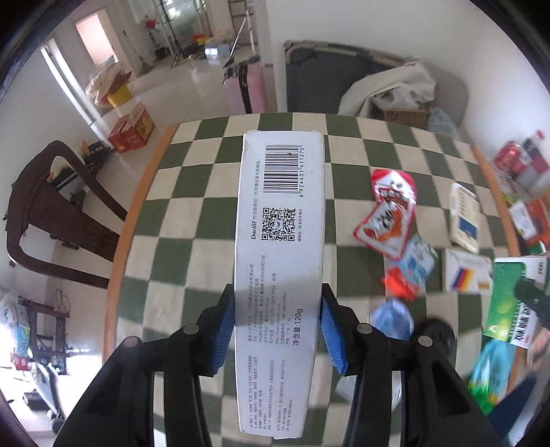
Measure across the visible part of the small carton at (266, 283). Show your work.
Physical span ≈ 4.4 cm
Edges: (234, 282), (320, 286)
Apparent span = √((320 − 234)² + (286 − 282)²) = 86 px
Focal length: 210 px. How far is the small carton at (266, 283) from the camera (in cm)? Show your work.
Depth = focal length × physical span / apparent span = 210 × 4.4 / 86 = 10.7 cm
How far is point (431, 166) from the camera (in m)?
0.361
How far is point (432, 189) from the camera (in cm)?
33.8
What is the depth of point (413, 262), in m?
0.260
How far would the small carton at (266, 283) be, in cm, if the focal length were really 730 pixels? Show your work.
Depth = focal length × physical span / apparent span = 730 × 4.4 / 86 = 37.3 cm
